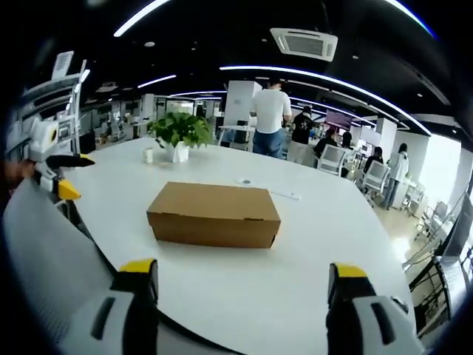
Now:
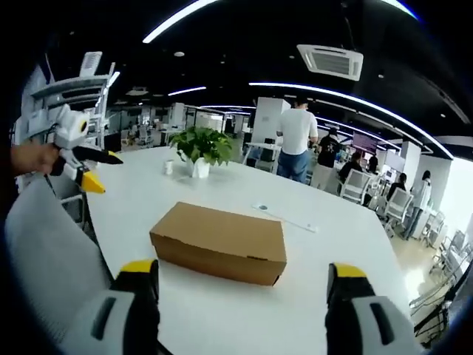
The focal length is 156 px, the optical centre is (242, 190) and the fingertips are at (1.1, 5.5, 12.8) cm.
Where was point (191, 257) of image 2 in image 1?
[188, 230]
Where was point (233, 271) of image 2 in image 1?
[230, 238]
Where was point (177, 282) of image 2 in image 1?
[175, 257]
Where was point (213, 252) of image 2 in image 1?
[210, 220]
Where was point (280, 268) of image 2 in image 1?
[275, 227]
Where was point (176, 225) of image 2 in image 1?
[171, 201]
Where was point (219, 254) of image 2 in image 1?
[216, 220]
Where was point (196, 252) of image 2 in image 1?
[193, 224]
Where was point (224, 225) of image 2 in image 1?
[216, 196]
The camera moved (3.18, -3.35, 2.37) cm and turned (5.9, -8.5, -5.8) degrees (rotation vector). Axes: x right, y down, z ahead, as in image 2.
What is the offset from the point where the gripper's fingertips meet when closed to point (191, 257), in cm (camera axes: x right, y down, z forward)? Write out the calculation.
Match in image 1: (188, 230)
Lens distortion: too large to triangulate
Estimated depth: about 30.1 cm
Right of the camera: about -11.1 cm
Down from the camera: about 14.4 cm
From the fingertips = (right, down, depth) - fingertips = (-11.1, 14.4, 30.1) - (1.1, 5.5, 12.8) = (-12.2, 8.9, 17.3) cm
Between the fingers? no
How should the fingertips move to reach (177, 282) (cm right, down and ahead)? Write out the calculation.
Match in image 1: (175, 257)
Lens distortion: too large to triangulate
Estimated depth: about 27.7 cm
Right of the camera: about -14.4 cm
Down from the camera: about 19.9 cm
From the fingertips = (right, down, depth) - fingertips = (-14.4, 19.9, 27.7) - (1.1, 5.5, 12.8) = (-15.5, 14.4, 14.9) cm
Between the fingers? no
